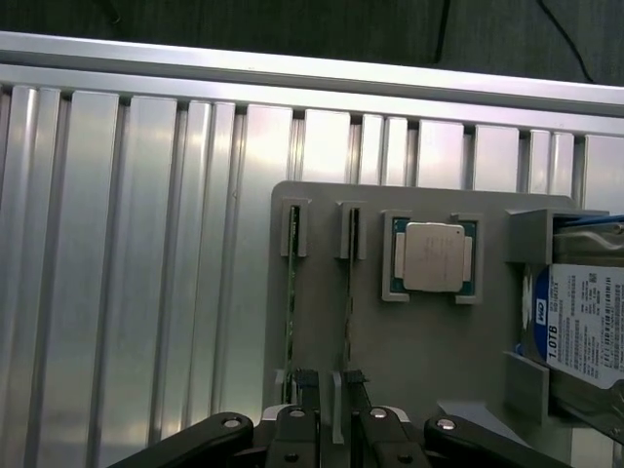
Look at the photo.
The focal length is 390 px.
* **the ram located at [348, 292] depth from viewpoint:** 236 millimetres
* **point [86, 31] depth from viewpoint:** 1107 millimetres
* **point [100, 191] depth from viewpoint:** 256 millimetres
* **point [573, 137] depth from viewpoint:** 272 millimetres
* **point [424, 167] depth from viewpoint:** 264 millimetres
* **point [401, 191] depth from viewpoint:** 257 millimetres
